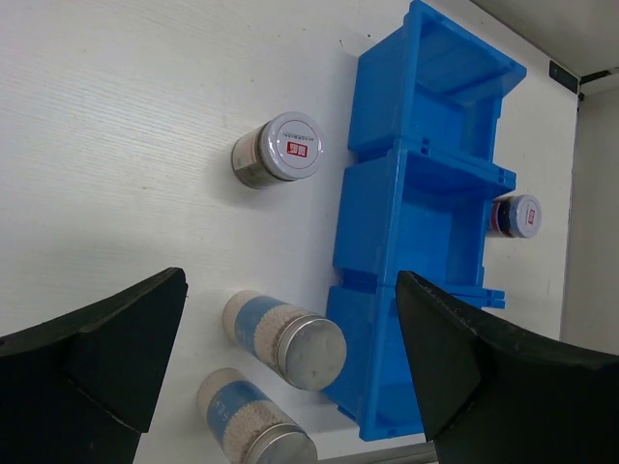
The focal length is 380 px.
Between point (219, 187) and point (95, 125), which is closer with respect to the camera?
point (95, 125)

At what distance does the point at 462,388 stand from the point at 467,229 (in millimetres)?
511

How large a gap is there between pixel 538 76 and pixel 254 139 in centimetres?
62.9

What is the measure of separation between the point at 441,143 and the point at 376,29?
0.687ft

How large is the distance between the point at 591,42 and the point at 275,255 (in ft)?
2.403

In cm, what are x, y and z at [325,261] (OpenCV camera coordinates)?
(2.9, 3.2, 47.3)

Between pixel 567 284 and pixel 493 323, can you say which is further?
pixel 567 284

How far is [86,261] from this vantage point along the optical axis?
0.346 m

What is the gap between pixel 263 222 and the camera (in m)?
0.432

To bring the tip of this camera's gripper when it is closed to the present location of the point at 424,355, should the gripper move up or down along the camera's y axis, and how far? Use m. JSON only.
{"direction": "down", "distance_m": 0.019}

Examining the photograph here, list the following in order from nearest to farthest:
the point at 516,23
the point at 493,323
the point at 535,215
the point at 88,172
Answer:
1. the point at 493,323
2. the point at 88,172
3. the point at 535,215
4. the point at 516,23

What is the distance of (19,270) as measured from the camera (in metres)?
0.322

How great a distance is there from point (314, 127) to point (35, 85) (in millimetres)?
247

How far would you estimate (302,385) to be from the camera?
28.7cm

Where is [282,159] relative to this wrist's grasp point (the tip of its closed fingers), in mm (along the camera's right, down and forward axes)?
(-12, -84, 189)

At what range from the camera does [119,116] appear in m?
0.358

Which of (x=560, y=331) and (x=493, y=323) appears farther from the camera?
(x=560, y=331)

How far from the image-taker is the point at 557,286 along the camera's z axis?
736 millimetres

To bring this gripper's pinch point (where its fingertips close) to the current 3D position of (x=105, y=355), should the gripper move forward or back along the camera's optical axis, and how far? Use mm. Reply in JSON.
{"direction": "back", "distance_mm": 57}

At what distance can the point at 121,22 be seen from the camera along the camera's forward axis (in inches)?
14.11

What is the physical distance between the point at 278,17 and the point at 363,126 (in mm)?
159

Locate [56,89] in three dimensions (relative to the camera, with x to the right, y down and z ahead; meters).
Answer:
(-0.218, -0.130, 0.334)

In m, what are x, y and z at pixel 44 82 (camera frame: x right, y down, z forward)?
(-0.226, -0.134, 0.329)

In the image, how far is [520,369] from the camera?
6.3cm

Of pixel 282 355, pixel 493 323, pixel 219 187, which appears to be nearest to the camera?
pixel 493 323

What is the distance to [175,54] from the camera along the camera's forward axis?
38.3 centimetres

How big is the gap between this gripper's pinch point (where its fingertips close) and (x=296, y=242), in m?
0.304
